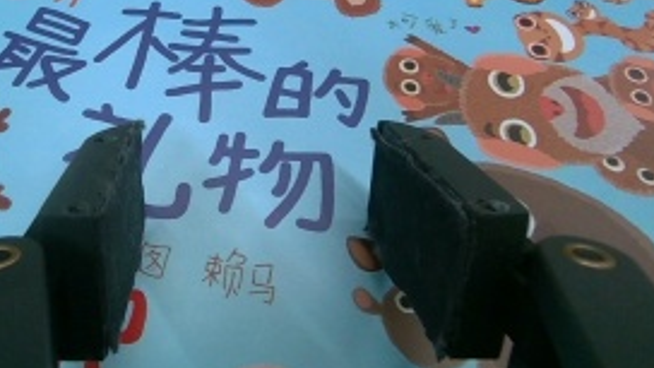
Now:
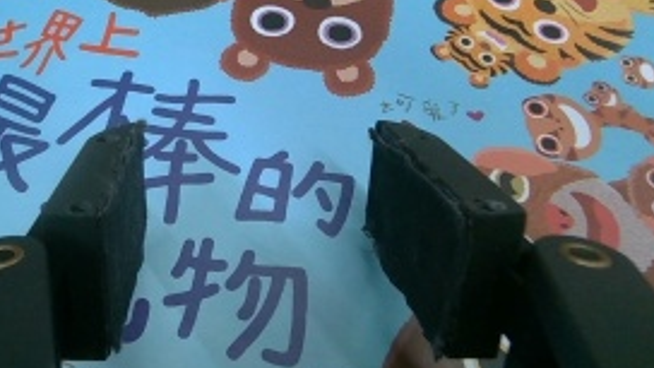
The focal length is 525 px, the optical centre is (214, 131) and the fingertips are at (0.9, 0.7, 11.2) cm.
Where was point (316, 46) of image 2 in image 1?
out of view
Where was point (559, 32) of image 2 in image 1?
out of view
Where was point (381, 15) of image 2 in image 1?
out of view
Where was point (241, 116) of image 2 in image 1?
[263, 35]
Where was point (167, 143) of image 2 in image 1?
[196, 58]
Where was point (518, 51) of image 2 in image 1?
out of view
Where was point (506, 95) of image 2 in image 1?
[499, 12]
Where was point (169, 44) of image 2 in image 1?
out of view
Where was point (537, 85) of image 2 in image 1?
[525, 4]
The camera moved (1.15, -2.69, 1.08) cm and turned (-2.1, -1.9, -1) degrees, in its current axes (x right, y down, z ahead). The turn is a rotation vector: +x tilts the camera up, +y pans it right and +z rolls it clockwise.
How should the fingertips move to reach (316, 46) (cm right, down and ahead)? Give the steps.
In image 1: out of view, so can't triangulate
Estimated depth: about 13.7 cm
Right of the camera = (x - centre x) * depth / focal length = (316 - 214) * 13.7 / 525 = 2.7 cm
Down from the camera = (y - centre y) * depth / focal length = (46 - 131) * 13.7 / 525 = -2.2 cm
Offset = (right, down, depth) - fingertips = (2.7, -2.2, 13.7) - (0.9, 0.7, 11.2) = (1.8, -2.9, 2.5) cm
Is that point where the fingertips would close? no
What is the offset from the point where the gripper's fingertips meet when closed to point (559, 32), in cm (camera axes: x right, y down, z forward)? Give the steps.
In image 1: out of view, so can't triangulate
Estimated depth: about 13.4 cm
Right of the camera = (x - centre x) * depth / focal length = (559 - 214) * 13.4 / 525 = 8.8 cm
Down from the camera = (y - centre y) * depth / focal length = (32 - 131) * 13.4 / 525 = -2.5 cm
Offset = (right, down, depth) - fingertips = (8.8, -2.5, 13.4) - (0.9, 0.7, 11.2) = (7.9, -3.2, 2.2) cm
Is that point where the fingertips would close? no
